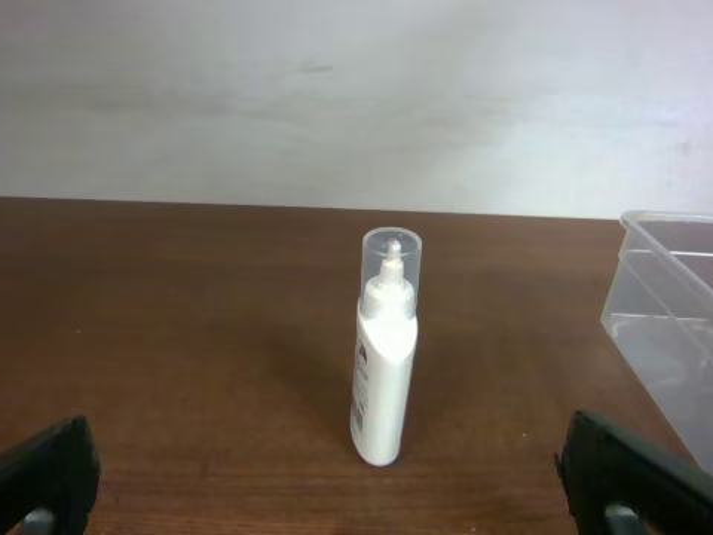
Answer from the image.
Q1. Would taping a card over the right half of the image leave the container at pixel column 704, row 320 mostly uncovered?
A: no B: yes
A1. A: no

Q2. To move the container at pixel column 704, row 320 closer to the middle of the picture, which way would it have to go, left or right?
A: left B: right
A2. A: left

